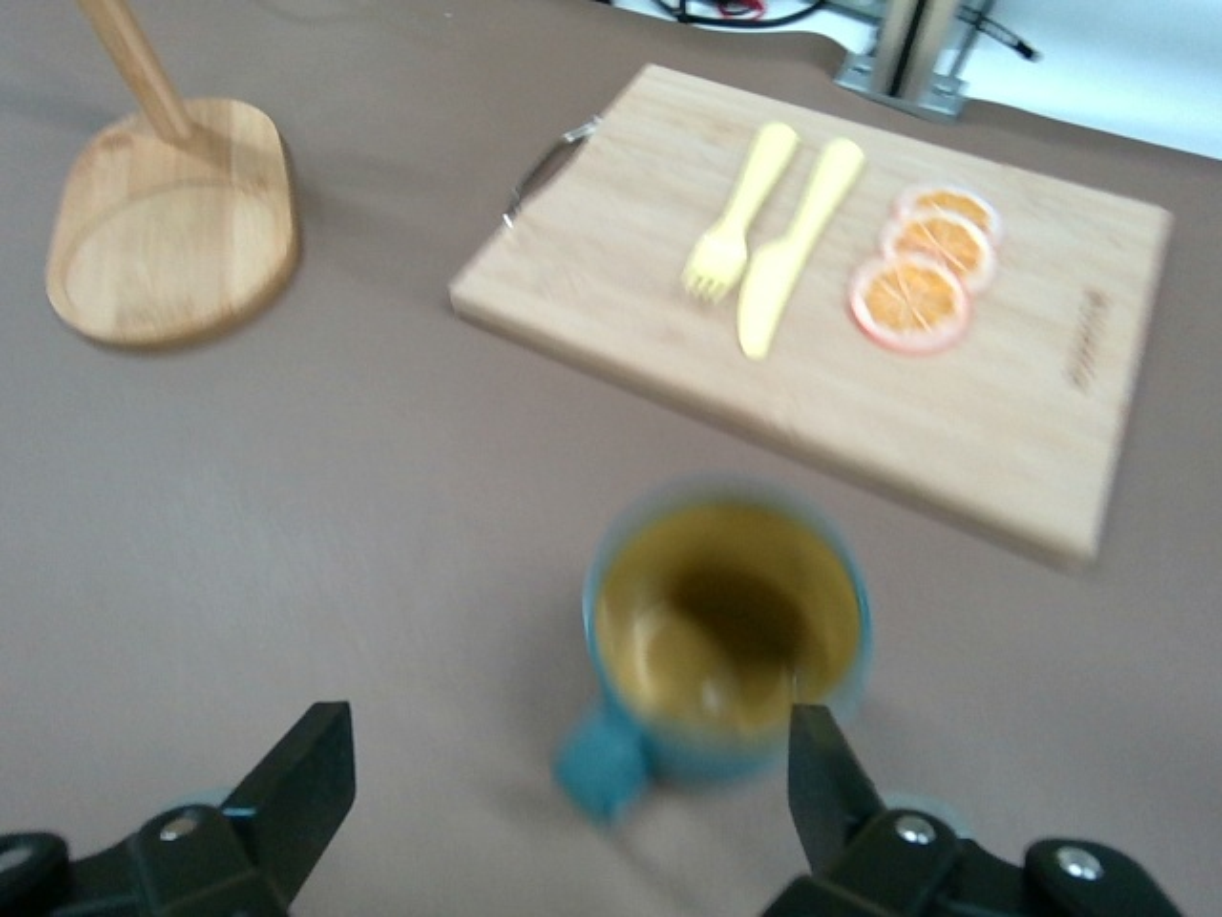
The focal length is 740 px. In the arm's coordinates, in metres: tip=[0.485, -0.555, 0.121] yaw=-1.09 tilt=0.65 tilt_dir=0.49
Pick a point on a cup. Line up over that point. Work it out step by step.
Cup: pixel (724, 631)
Spot straight below the gripper: (585, 789)
Gap right in the image: about 0.051 m
Gap up in the image: about 0.064 m
Image right, in the arm's axes = (cos(yaw), sin(yaw)) = (cos(-1.09), sin(-1.09)) = (0.462, -0.887)
Image up, in the arm's axes = (-sin(yaw), cos(yaw)) = (0.887, 0.462)
Move = gap right * image right + gap up * image up = 0.051 * (0.462, -0.887) + 0.064 * (0.887, 0.462) = (0.080, -0.016) m
Goal = tip + move = (0.485, -0.555) + (0.080, -0.016) = (0.565, -0.571) m
Distance to move = sqrt(0.080^2 + (-0.016)^2) = 0.082 m
Lined up already (within 0.02 m)? 0.082 >= 0.02, so no
